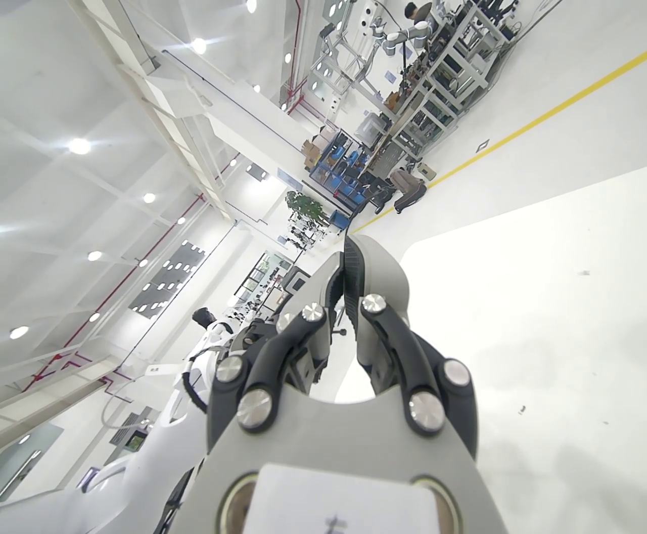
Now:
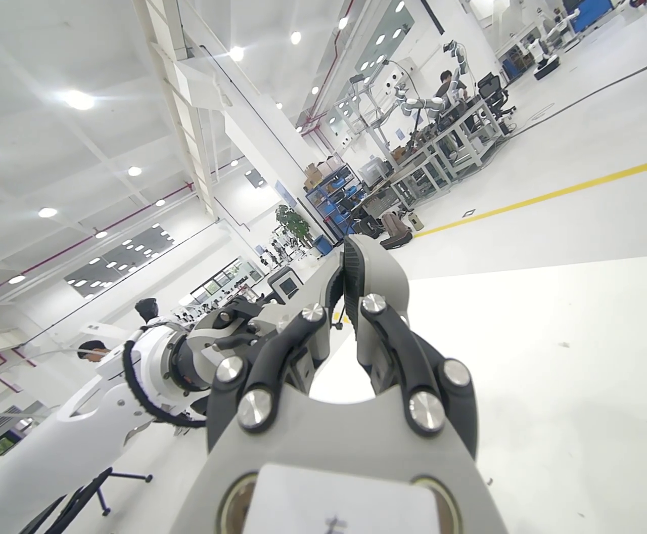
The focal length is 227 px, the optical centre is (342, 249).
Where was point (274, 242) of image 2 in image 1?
[293, 230]
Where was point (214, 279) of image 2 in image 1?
[250, 277]
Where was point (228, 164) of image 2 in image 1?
[228, 165]
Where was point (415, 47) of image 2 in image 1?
out of view
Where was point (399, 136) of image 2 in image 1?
[389, 79]
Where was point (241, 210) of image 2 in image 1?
[254, 207]
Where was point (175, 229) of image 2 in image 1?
[202, 241]
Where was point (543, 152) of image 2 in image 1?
[557, 50]
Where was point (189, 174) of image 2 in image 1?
[197, 186]
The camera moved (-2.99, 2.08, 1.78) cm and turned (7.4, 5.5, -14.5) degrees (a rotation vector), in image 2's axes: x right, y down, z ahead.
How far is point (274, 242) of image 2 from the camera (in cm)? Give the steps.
In image 1: (293, 230)
Lens distortion: small
Corrected for the turn = (293, 230) rotated by (-7.4, -5.5, 14.5) degrees = (273, 244)
Shift in y = 244 - 242 = 2 px, too small to triangulate
Depth by eye ≈ 681.8 cm
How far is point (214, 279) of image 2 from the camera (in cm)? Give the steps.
In image 1: (250, 277)
Lens distortion: small
Corrected for the turn = (250, 277) rotated by (-7.4, -5.5, 14.5) degrees = (213, 280)
Shift in x = 213 - 214 = -1 px, too small to triangulate
Depth by eye ≈ 650.8 cm
